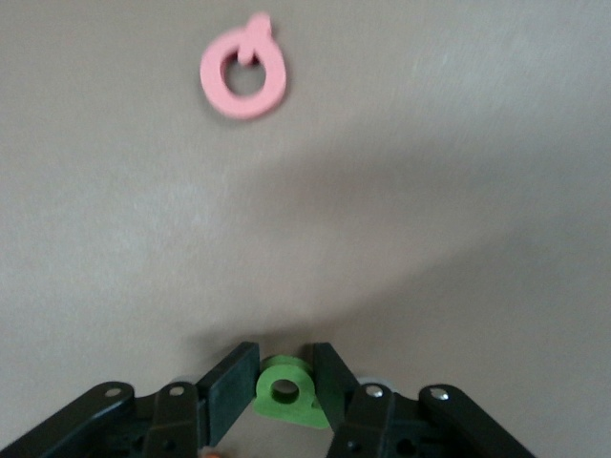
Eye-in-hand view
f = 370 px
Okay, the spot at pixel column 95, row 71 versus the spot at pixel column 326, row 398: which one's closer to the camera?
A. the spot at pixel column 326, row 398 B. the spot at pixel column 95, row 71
A
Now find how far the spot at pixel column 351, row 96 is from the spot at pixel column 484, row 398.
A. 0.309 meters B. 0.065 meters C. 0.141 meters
C
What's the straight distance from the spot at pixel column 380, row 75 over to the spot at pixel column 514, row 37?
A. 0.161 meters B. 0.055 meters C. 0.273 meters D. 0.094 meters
B
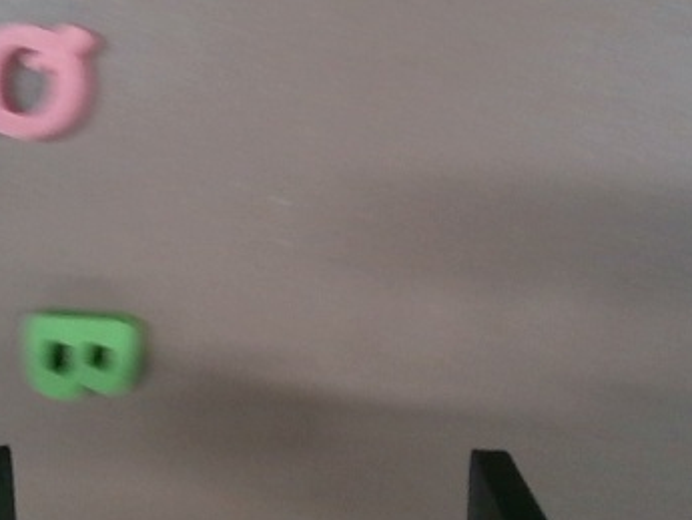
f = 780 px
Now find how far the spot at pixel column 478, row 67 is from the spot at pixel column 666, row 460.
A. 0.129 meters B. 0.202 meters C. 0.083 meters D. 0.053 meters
A
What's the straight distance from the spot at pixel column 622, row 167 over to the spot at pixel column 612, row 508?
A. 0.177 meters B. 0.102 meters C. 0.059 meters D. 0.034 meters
B
